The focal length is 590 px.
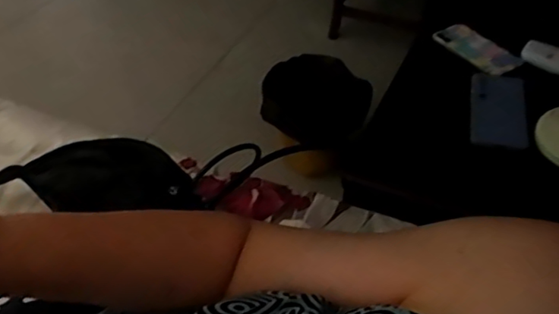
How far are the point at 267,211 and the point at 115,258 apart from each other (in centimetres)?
37.2

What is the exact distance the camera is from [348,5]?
182.0 cm

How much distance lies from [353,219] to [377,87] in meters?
0.768

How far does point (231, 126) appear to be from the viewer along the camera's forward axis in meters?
1.440

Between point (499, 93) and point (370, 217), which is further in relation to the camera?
point (499, 93)

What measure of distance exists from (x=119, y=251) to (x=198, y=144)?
1.150m

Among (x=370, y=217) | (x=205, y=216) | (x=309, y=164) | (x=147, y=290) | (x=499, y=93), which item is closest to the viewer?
(x=147, y=290)

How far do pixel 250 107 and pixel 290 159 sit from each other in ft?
0.548

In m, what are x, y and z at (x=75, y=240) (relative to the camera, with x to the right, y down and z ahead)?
(-0.117, 0.048, 0.336)

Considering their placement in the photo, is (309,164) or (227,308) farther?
(309,164)

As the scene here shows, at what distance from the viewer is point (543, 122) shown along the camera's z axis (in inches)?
33.04

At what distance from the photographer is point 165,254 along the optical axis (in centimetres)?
37.4

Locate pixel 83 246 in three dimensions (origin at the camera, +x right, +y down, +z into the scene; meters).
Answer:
(-0.113, 0.052, 0.338)

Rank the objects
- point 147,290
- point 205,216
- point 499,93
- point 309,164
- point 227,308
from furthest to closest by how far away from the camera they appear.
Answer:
point 309,164, point 499,93, point 205,216, point 147,290, point 227,308

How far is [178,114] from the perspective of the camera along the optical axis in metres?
1.505

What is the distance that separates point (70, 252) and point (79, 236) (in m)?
0.013

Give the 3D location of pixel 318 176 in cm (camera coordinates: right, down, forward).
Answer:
(9.7, 4.8, 146.0)

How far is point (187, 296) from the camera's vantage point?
1.263 feet

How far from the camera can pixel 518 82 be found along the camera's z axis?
91.5 cm

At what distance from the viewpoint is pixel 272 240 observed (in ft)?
1.312

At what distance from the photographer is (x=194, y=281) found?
15.09 inches

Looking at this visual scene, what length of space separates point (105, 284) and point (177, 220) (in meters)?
0.066

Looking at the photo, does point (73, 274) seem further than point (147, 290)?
No
